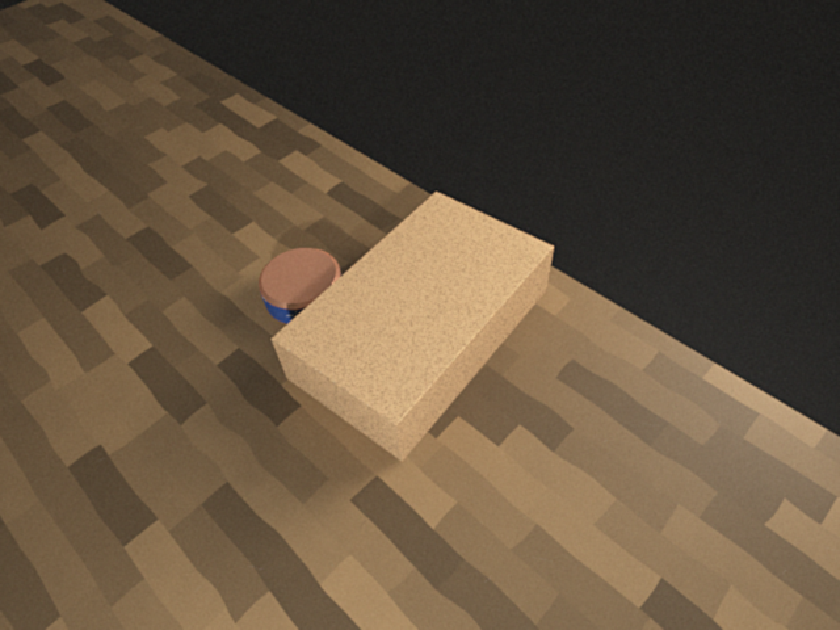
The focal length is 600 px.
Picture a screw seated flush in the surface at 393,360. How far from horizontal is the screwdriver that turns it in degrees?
90
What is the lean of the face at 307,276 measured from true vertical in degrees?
90
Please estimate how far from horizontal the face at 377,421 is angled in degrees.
90
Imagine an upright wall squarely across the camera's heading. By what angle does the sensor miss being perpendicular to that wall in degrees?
39
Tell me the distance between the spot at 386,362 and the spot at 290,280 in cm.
17
